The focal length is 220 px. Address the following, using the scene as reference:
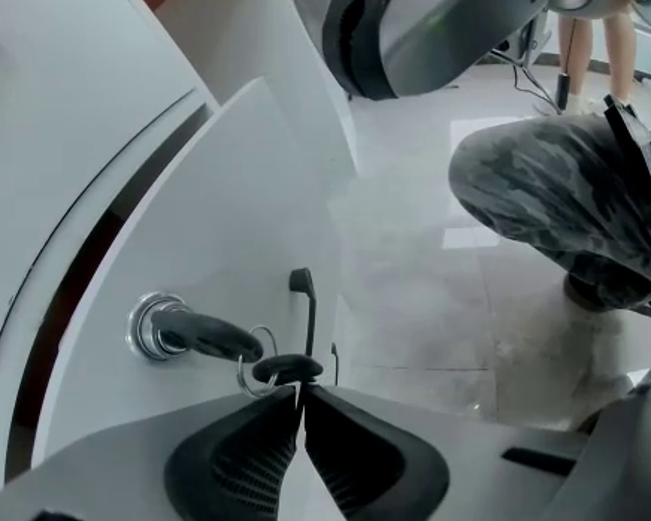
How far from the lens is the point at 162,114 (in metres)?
0.109

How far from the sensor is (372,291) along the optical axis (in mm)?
534

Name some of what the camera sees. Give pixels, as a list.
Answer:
- lock (190, 335)
- thin black handle (311, 314)

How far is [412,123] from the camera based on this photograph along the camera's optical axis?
2.929ft

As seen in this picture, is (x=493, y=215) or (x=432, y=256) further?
(x=432, y=256)

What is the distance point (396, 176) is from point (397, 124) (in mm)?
389

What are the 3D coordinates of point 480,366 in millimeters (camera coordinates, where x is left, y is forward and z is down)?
(-299, 366, 197)

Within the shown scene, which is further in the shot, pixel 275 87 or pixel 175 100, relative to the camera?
pixel 275 87

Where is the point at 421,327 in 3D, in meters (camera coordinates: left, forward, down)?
(-0.204, 0.449, 0.139)

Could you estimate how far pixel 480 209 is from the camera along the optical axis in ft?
0.863

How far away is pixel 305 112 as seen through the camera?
0.610 m

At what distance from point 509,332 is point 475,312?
0.263 feet

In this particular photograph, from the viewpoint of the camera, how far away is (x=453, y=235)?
0.541 metres

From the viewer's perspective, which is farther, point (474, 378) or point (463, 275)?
point (463, 275)

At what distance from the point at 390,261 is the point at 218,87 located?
0.702 meters

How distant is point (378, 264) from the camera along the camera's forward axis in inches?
22.42

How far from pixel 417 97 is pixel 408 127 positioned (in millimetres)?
351

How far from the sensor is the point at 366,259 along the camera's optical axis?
59.0cm
